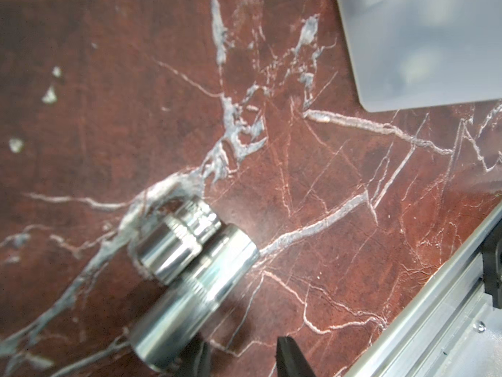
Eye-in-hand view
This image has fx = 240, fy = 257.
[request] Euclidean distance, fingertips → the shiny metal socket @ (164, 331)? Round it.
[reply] 3 centimeters away.
